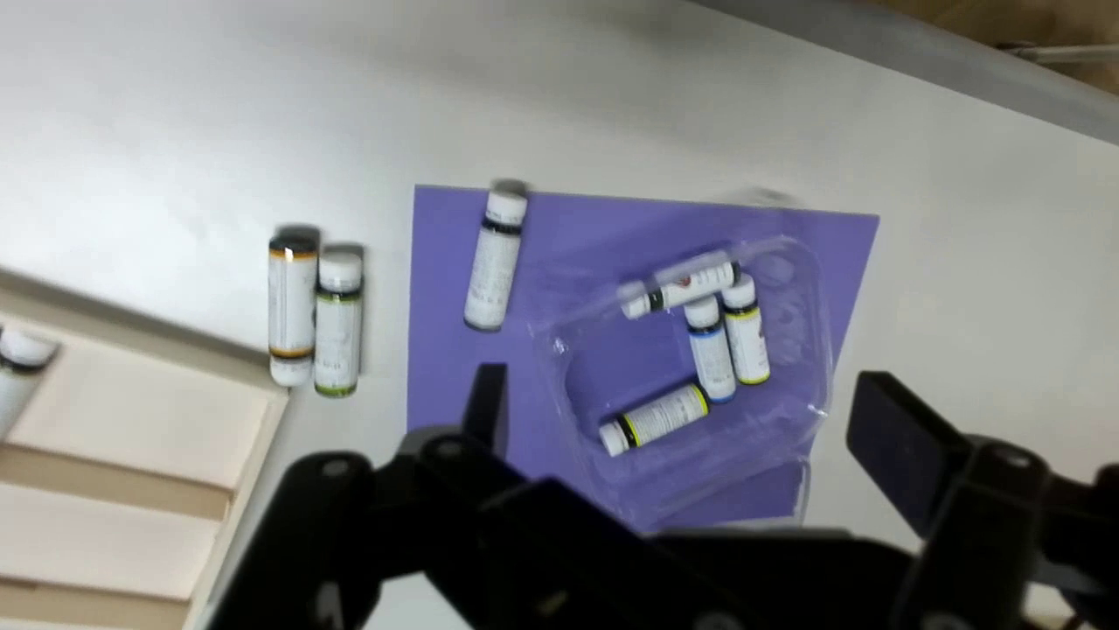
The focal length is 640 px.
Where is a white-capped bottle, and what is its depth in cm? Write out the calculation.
Pixel: (499, 234)
Opposite edges: (481, 331), (511, 181)
Size in the image = sqrt((511 - 481)^2 + (331 - 181)^2) = 153 px
Actual size: about 9.2 cm
Distance = focal length * actual size / size in the image = 640 * 9.2 / 153 = 38.5 cm
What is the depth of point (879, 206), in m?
0.46
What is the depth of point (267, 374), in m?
0.37
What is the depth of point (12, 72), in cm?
28.8
